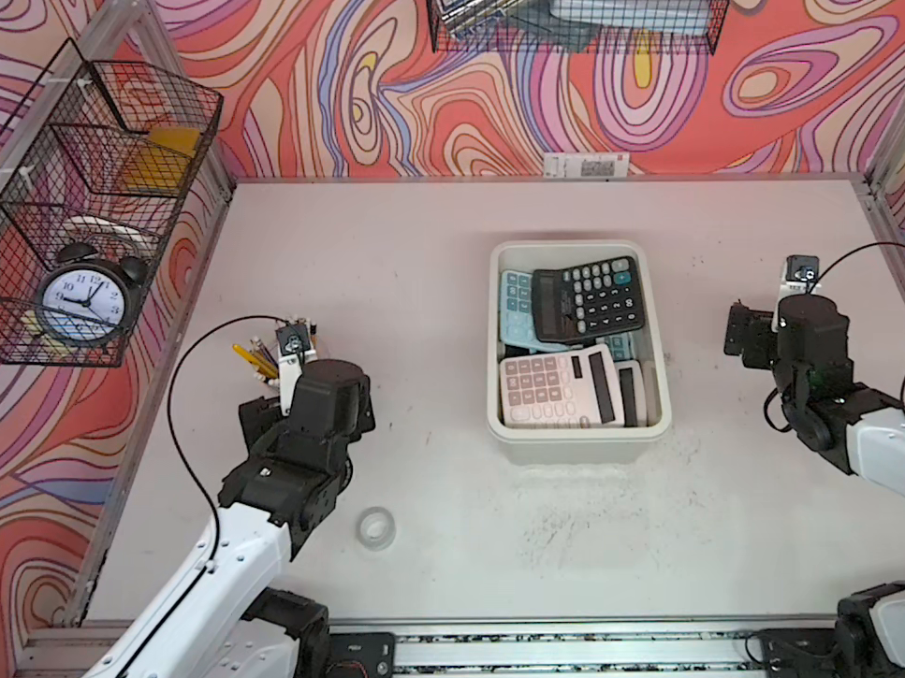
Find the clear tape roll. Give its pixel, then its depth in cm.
(374, 526), 84.9 cm
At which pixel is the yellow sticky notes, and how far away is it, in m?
(161, 163), 0.799 m
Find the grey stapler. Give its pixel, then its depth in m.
(650, 2), 0.898 m
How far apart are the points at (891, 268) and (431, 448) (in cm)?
78.7
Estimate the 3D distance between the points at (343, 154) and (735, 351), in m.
0.752
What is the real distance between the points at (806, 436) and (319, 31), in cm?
86.2
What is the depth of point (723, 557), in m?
0.828
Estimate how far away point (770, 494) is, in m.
0.884
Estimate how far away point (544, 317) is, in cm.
92.6
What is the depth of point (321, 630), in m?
0.666
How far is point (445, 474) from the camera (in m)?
0.903
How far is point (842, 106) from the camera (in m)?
1.163
